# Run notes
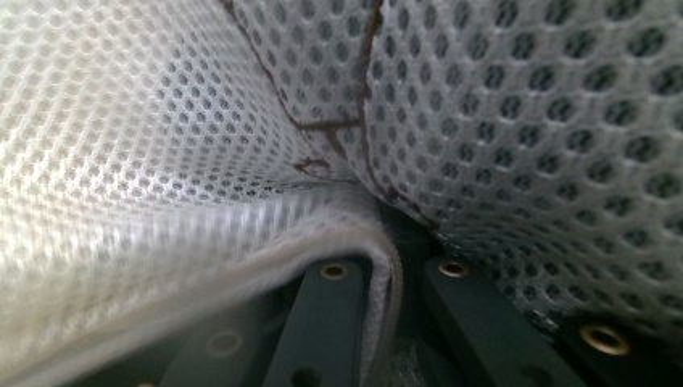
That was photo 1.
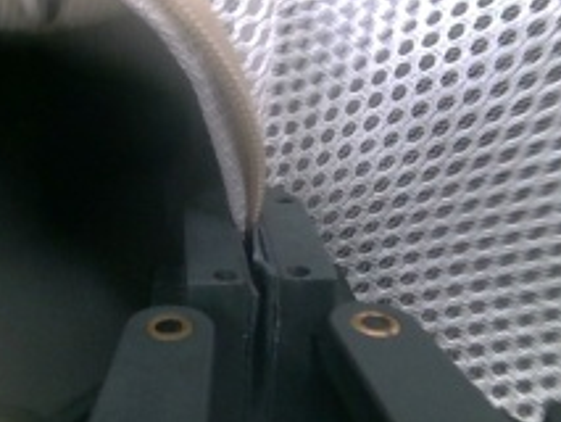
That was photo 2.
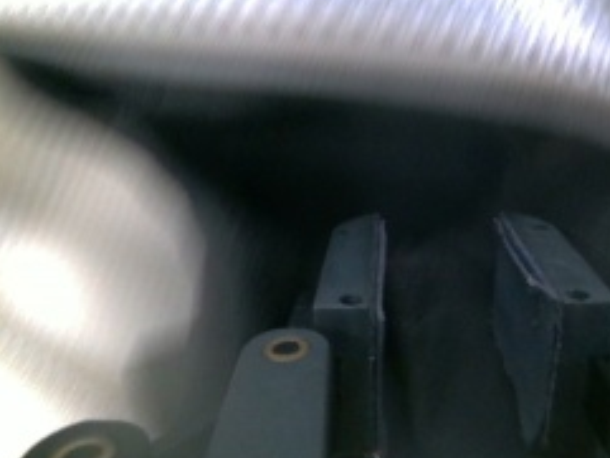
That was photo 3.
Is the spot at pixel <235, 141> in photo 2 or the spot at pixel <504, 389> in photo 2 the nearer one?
The spot at pixel <235, 141> in photo 2.
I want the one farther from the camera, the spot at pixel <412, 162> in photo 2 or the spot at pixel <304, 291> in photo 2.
The spot at pixel <412, 162> in photo 2.
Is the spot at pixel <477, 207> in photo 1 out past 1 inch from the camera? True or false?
True.
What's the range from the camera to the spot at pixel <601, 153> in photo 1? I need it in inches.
1.9 inches.
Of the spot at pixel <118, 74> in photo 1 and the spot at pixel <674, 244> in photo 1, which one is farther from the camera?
The spot at pixel <118, 74> in photo 1.
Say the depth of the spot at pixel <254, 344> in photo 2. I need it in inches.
3.4 inches.
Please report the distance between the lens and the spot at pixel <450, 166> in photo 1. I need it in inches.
2.7 inches.
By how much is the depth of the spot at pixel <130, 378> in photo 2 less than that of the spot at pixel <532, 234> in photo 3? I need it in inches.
1.9 inches.
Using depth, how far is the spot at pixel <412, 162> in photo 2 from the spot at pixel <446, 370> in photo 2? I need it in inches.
3.2 inches.
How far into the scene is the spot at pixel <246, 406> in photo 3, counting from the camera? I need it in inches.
2.6 inches.
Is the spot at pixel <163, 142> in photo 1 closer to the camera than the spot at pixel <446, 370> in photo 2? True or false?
False.
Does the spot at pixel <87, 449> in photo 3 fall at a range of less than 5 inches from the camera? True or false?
True.
